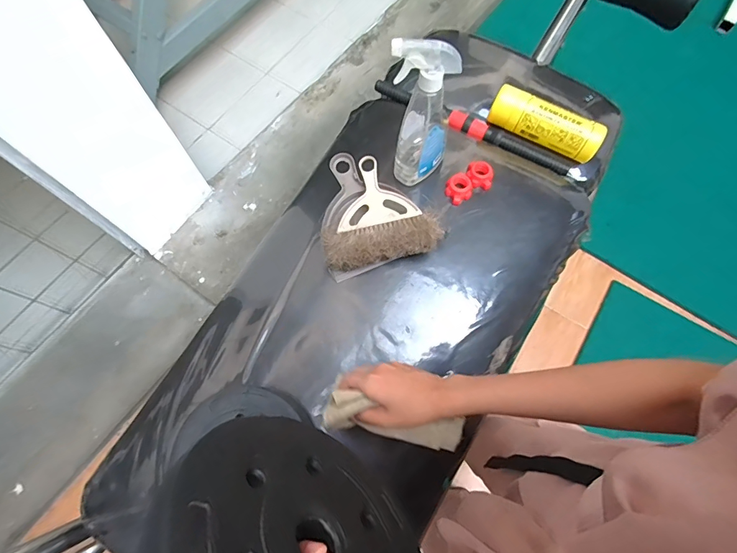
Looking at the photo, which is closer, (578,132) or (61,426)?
(578,132)

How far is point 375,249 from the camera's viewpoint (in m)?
0.62

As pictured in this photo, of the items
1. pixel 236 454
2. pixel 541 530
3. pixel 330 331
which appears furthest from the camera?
pixel 330 331

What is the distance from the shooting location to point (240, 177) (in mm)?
1412

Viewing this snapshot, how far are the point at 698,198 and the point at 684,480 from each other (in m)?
1.79

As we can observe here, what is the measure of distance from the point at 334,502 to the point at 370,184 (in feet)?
1.57

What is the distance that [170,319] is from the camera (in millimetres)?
1233

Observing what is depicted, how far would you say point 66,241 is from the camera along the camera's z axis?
133.8 centimetres

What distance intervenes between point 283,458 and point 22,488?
1.25 meters

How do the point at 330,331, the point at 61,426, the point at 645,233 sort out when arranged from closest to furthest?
the point at 330,331 → the point at 61,426 → the point at 645,233

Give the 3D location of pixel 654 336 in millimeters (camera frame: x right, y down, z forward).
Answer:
(856, 179, 1258)

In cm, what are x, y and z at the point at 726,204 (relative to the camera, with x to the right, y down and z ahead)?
(129.3, -25.9, 151.8)

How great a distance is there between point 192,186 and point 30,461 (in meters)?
0.87

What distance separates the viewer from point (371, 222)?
2.100 feet

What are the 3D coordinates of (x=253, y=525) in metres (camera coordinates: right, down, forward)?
(-0.064, 0.139, 0.235)

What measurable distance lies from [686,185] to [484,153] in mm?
1332

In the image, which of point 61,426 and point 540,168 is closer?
point 540,168

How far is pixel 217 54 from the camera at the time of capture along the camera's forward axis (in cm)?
191.4

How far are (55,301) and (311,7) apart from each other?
172.9 centimetres

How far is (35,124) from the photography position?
0.84 m

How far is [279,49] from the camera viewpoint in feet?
6.65

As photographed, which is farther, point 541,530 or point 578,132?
point 578,132

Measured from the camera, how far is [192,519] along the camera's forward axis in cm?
21.4
